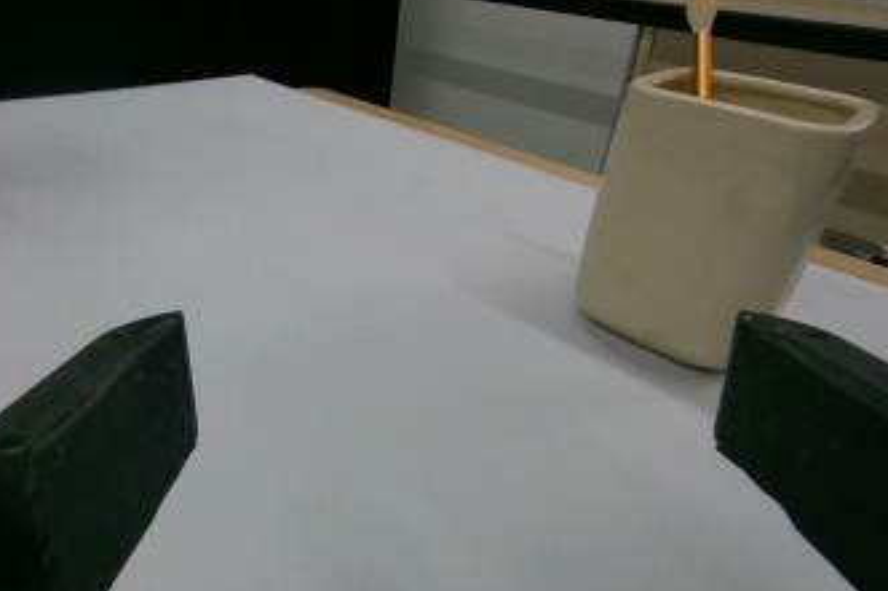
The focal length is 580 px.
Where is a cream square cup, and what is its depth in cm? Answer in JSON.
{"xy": [726, 169], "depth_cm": 20.7}
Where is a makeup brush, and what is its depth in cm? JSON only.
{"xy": [699, 12], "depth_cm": 25.7}
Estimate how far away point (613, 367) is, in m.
0.248
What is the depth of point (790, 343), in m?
0.072
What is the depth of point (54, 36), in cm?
124.1
